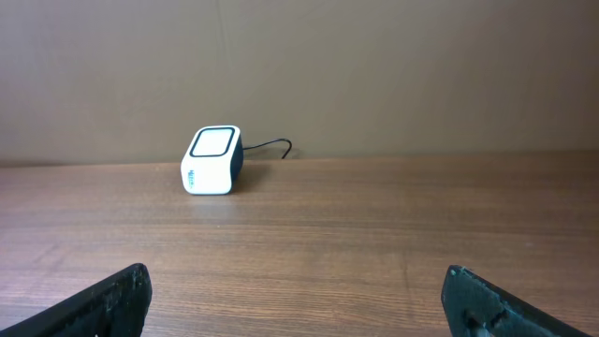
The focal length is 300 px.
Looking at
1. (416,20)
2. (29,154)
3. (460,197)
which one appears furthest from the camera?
(29,154)

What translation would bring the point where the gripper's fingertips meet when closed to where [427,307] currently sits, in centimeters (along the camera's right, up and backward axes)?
(12.6, -10.0, -19.6)

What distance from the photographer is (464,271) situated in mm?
85

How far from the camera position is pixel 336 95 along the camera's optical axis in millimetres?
577

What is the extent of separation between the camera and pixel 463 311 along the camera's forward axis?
8.3 cm

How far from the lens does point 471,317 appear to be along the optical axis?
3.15 inches

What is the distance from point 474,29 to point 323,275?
1.529ft

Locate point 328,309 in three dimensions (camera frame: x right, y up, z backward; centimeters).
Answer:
(3.2, -14.0, -29.9)

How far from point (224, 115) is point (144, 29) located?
0.214 m

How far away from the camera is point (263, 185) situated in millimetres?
542

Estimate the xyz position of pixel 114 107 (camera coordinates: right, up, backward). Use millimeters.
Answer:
(-392, 130, -648)

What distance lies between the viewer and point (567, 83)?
0.516m

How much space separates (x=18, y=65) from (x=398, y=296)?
0.836 metres

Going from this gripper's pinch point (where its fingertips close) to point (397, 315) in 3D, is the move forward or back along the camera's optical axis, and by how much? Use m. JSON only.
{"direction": "forward", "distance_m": 0.192}

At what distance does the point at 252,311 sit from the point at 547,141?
1.996 feet

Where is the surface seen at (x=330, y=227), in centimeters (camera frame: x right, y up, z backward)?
(4.7, -8.2, -41.8)

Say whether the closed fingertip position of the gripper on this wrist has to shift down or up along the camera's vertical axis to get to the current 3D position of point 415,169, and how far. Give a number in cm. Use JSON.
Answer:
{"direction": "up", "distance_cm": 3.1}

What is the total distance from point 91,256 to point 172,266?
0.125m

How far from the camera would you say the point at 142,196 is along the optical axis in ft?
1.788

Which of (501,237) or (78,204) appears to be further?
(78,204)

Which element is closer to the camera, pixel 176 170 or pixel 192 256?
pixel 192 256

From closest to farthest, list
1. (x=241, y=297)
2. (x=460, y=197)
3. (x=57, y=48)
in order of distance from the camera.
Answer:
(x=241, y=297) → (x=460, y=197) → (x=57, y=48)

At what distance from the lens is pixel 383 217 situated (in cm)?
42.6

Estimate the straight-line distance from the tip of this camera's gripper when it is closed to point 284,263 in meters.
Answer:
0.279

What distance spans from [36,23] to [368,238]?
732 millimetres

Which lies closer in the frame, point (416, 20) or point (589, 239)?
point (589, 239)

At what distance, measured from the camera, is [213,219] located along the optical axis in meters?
0.459
